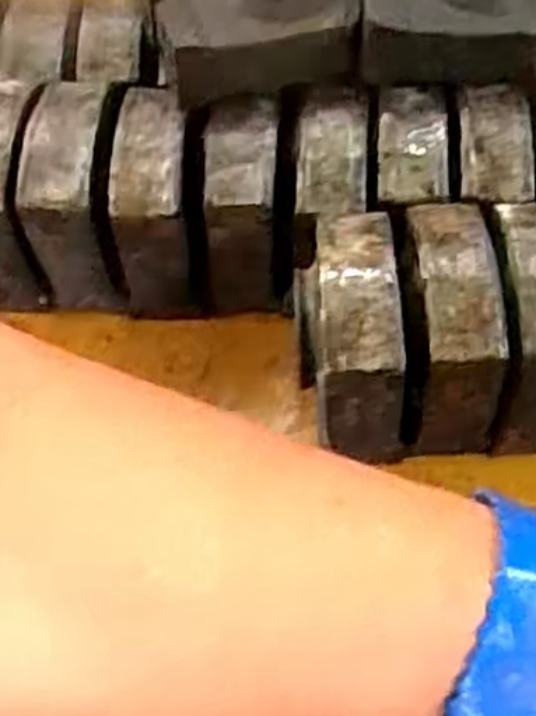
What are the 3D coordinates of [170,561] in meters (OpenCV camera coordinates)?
(-0.022, 0.046, 0.236)

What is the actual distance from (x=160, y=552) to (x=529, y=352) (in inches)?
23.37

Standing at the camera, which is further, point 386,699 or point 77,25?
point 77,25

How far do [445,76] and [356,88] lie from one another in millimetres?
84

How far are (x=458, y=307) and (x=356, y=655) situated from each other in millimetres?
565

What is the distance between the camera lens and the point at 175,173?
90.8cm

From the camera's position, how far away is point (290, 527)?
251mm

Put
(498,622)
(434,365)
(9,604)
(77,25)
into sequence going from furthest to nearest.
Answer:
1. (77,25)
2. (434,365)
3. (498,622)
4. (9,604)

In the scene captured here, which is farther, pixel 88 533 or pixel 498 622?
pixel 498 622

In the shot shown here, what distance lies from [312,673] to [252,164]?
67.2 centimetres

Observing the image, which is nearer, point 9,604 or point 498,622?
point 9,604

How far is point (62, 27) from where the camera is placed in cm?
101.4

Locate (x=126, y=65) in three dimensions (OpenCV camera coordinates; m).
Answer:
(-0.139, -0.288, 0.996)

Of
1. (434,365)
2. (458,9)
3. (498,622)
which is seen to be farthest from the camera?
(458,9)

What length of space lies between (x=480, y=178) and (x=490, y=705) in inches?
26.47

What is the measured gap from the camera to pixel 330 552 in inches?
9.95

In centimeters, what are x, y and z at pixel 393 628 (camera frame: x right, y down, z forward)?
(3.1, 6.6, 25.5)

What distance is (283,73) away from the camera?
3.021 ft

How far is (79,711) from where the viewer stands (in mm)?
247

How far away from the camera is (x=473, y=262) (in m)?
0.815

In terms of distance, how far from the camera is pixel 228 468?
0.252 meters

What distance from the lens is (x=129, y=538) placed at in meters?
0.232

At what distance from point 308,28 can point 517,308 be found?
1.034 feet
